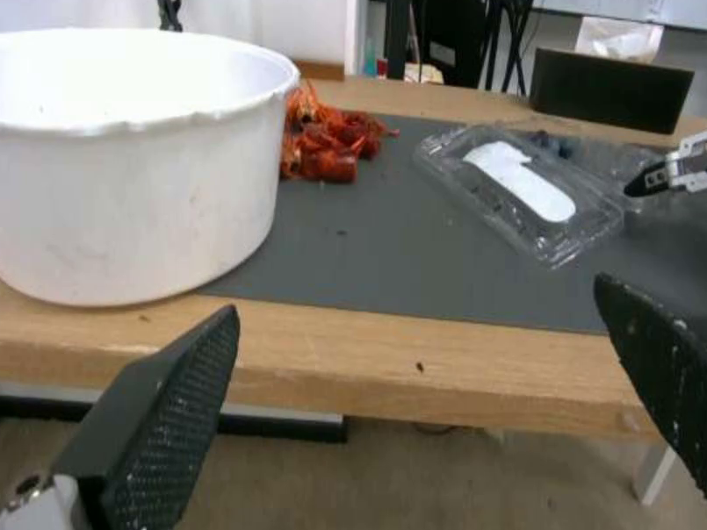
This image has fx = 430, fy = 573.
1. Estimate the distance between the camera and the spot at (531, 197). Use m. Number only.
0.37
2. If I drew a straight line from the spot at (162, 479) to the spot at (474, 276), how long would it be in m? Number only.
0.26
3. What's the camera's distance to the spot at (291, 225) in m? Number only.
0.35
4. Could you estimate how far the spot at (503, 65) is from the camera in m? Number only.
2.63
